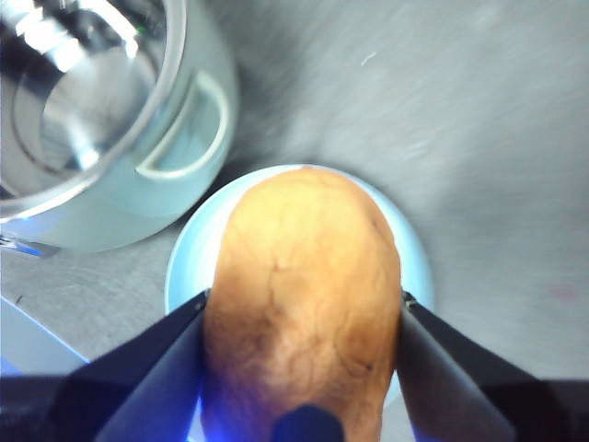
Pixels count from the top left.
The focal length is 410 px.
[request] Straight-line distance, the potato seen at x=304, y=295 to the spot at x=52, y=116 in cm? Digits only.
[reply] 37.2
[request] How far off is the potato seen at x=304, y=295 from whoever took this picture in cm? Digits only.
[reply] 9.4
[request] Which is closer: the spot at x=52, y=116, the spot at x=158, y=414?
[reply] spot at x=158, y=414
[request] What is the distance between the camera and the spot at x=444, y=325 in cm? Digits only.
[reply] 10.5
[request] Distance of the spot at x=244, y=71 from the lens in cm? Digits only.
[reply] 37.5
